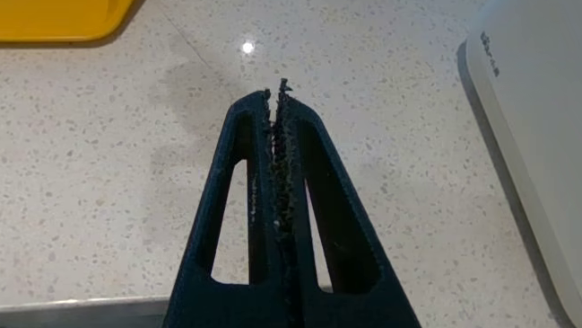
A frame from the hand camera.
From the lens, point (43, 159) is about 13 in away.
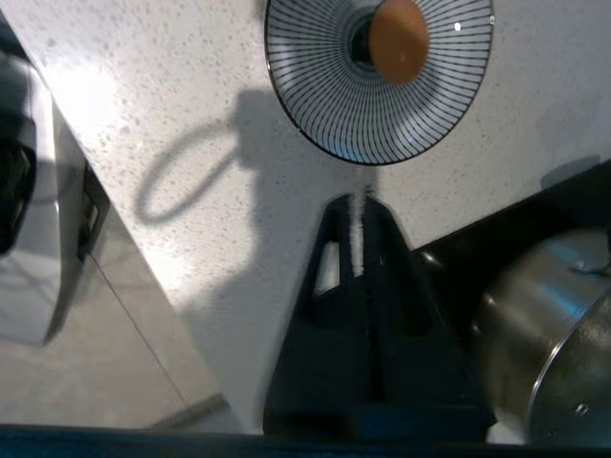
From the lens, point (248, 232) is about 14 in away.
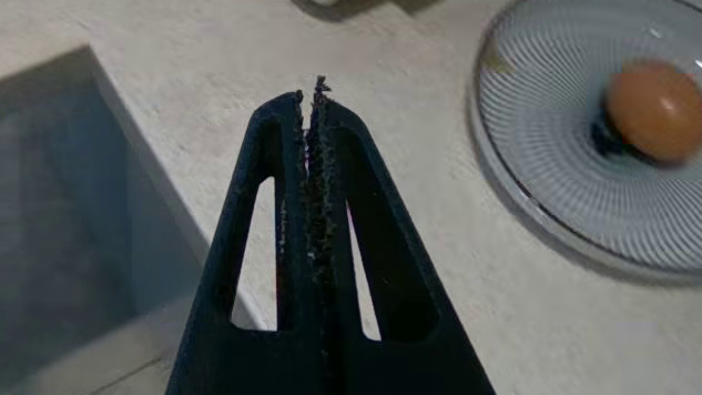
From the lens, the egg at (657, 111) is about 15 in away.
